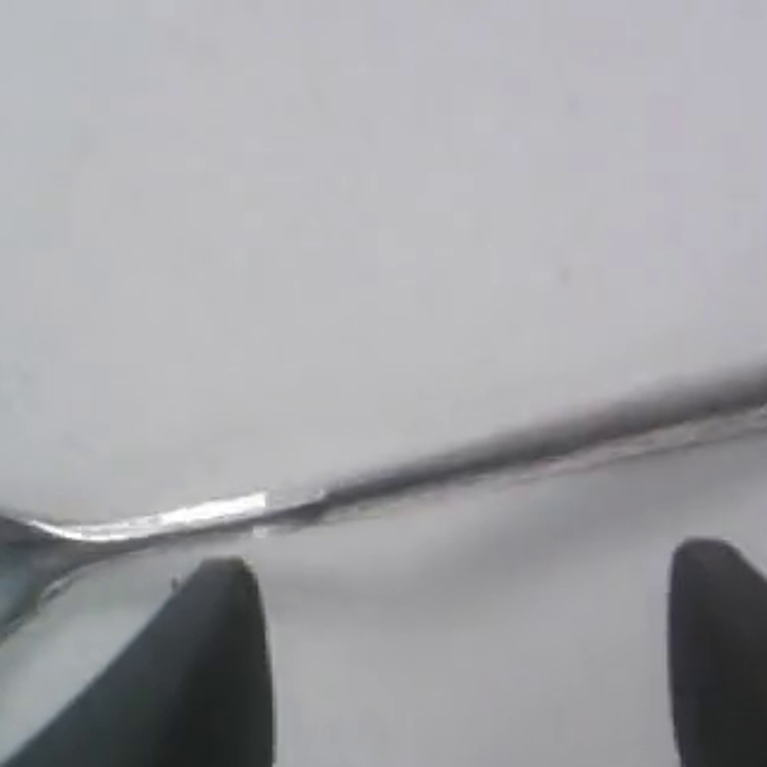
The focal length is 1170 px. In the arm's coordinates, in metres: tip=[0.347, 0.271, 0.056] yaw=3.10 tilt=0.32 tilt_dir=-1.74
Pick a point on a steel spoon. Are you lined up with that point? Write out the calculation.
Steel spoon: pixel (405, 474)
Where the gripper would land: (426, 597)
Gap right in the image ≈ -0.003 m
Gap up in the image ≈ 0.018 m
Image right, in the arm's axes = (cos(yaw), sin(yaw)) = (cos(3.10), sin(3.10)) = (-0.999, 0.042)
Image up, in the arm's axes = (-sin(yaw), cos(yaw)) = (-0.042, -0.999)
Move = gap right × image right + gap up × image up = -0.003 × (-0.999, 0.042) + 0.018 × (-0.042, -0.999) = (0.002, -0.018) m
Goal = tip + move = (0.347, 0.271) + (0.002, -0.018) = (0.349, 0.253) m
Length of the move = √(0.002² + (-0.018)²) = 0.018 m
Lined up (within 0.02 m)? 0.018 < 0.02, so yes
